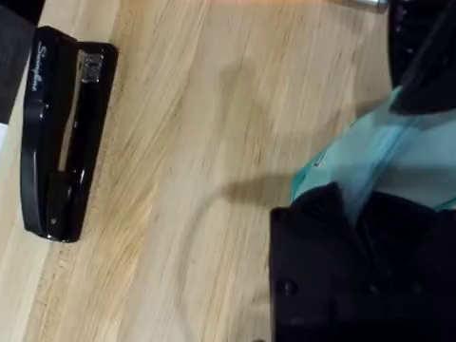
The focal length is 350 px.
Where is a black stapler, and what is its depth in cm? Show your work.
Position in the image: (62, 142)
Edge pixels: (38, 235), (77, 40)
Apparent size = √((77 - 38)² + (235 - 40)²) = 199 px
Actual size ≈ 16.6 cm
Depth = focal length · actual size / apparent size = 350 · 16.6 / 199 = 29.2 cm
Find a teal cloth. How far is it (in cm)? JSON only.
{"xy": [408, 161], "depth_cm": 18.2}
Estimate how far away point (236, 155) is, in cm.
29.2
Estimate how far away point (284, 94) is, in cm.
29.0
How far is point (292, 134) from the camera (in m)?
0.28
